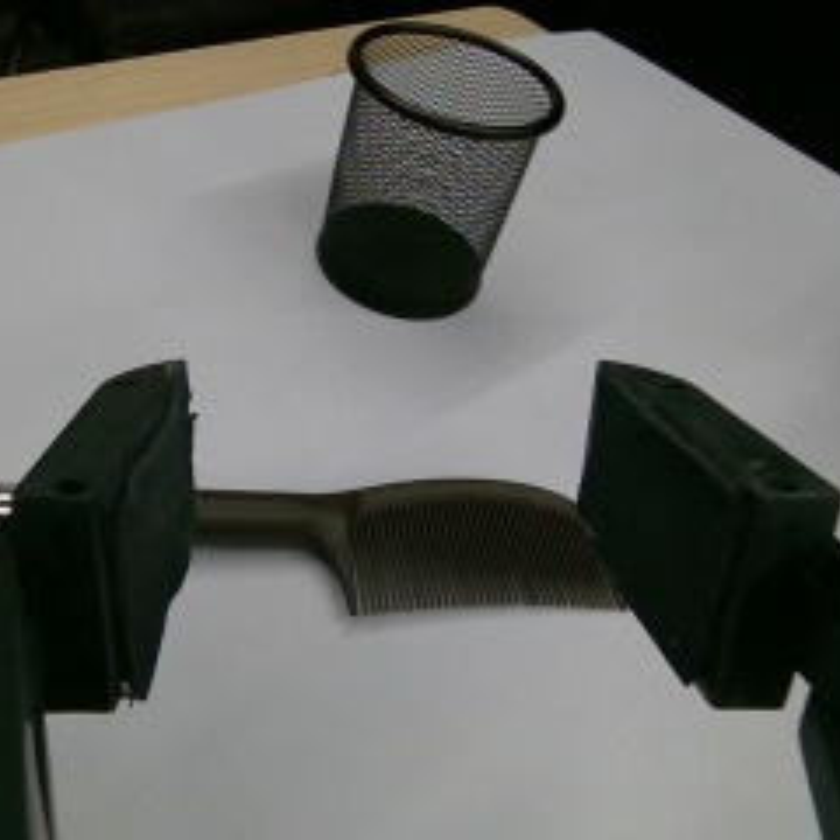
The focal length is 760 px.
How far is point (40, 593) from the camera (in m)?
0.07
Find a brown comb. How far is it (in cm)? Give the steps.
Position in the image: (442, 544)
Opposite edges: (407, 485), (410, 607)
Apparent span = sqrt((410 - 407)**2 + (607 - 485)**2) = 122 px
Physical span ~ 4.4 cm
Distance from the camera = focal length * physical span / apparent span = 760 * 4.4 / 122 = 27.4 cm
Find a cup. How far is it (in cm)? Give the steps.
Position in the image: (432, 89)
Opposite edges: (338, 158), (515, 187)
Apparent span = sqrt((515 - 338)**2 + (187 - 158)**2) = 179 px
Physical span ~ 7.5 cm
Distance from the camera = focal length * physical span / apparent span = 760 * 7.5 / 179 = 31.8 cm
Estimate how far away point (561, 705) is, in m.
0.25
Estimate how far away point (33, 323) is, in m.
0.31
